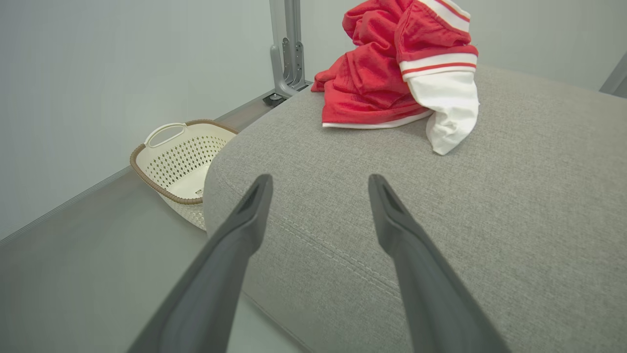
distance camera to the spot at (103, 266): 47.6 centimetres.
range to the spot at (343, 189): 22.6 centimetres.
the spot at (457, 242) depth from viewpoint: 18.4 centimetres.
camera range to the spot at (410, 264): 6.7 centimetres.
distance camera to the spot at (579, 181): 20.8 centimetres.
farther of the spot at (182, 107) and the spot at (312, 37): The spot at (312, 37).
